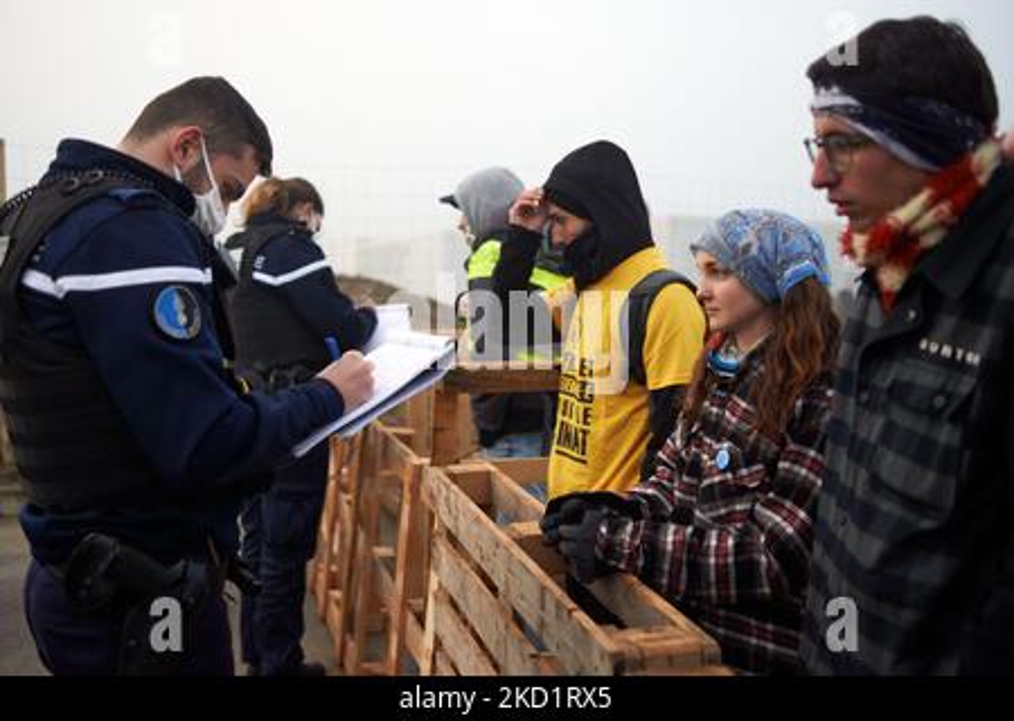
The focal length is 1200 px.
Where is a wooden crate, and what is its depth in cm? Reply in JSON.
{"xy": [532, 600], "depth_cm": 163.3}
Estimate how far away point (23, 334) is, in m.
1.68
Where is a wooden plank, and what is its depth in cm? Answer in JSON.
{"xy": [406, 566], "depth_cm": 274.4}
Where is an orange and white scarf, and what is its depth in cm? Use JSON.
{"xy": [920, 221], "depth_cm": 144.2}
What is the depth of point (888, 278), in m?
1.49
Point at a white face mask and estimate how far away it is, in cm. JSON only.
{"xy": [208, 201], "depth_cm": 194.1}
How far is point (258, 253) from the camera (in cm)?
302.2
